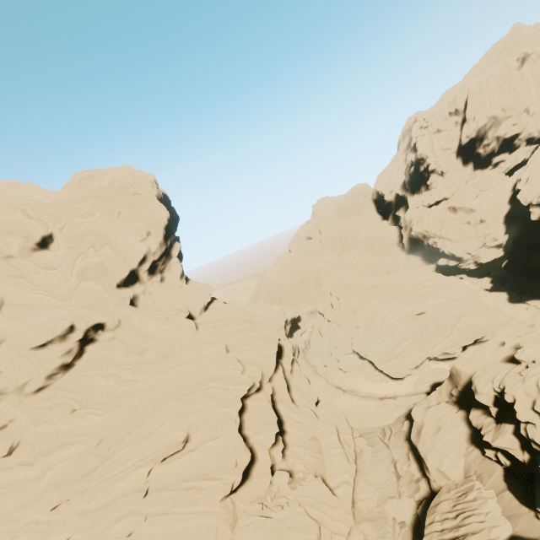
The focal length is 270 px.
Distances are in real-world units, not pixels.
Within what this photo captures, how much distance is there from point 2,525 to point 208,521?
13528 mm

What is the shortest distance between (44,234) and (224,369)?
24.5 meters

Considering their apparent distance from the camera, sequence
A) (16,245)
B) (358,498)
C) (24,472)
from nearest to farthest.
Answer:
(24,472) < (358,498) < (16,245)

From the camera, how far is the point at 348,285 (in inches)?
2099

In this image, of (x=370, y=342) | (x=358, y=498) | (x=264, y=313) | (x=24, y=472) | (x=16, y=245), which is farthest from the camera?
(x=264, y=313)

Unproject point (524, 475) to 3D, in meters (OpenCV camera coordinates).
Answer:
(16.12, 13.02, 17.11)

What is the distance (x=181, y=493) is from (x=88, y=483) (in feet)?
22.8

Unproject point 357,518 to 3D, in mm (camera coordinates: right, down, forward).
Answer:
(7389, 21023, 22844)

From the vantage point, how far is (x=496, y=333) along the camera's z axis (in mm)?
39969

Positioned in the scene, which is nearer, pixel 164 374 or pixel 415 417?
pixel 164 374

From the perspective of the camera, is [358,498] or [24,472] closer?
[24,472]

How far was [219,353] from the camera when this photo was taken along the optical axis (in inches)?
1067

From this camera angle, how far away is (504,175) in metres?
60.5

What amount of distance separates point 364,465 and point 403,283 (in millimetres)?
32381

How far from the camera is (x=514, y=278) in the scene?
181 ft

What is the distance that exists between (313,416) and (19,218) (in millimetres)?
37969

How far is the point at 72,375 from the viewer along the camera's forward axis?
2433 cm

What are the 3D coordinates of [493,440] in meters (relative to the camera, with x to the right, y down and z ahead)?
(15.37, 11.71, 18.59)

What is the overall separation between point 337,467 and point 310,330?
41324 mm

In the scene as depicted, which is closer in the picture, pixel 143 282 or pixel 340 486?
pixel 340 486

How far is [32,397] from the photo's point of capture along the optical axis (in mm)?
22531

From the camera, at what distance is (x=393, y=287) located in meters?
50.9

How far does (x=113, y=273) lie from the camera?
28000 mm
